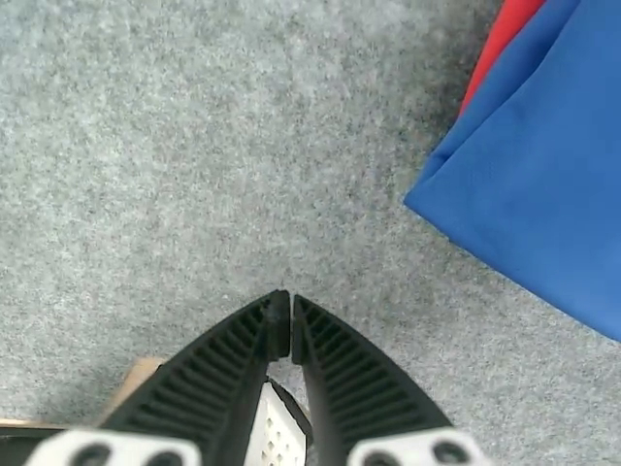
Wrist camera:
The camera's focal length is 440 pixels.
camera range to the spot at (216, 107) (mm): 206
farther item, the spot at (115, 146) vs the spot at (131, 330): spot at (131, 330)
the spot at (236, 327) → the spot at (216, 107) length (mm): 128
